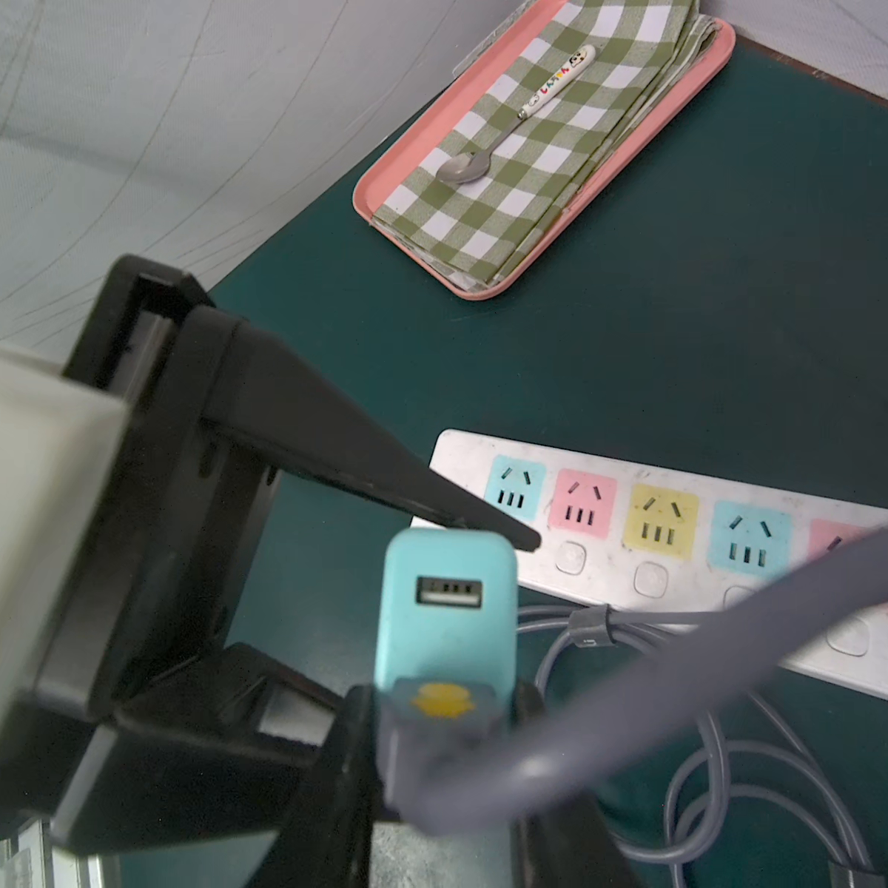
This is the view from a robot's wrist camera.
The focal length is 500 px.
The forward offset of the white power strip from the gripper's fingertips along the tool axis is 16.0 centimetres.
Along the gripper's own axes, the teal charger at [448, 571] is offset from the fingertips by 0.2 centimetres right, 2.5 centimetres up and 0.9 centimetres forward.
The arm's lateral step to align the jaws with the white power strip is 12.0 centimetres right.
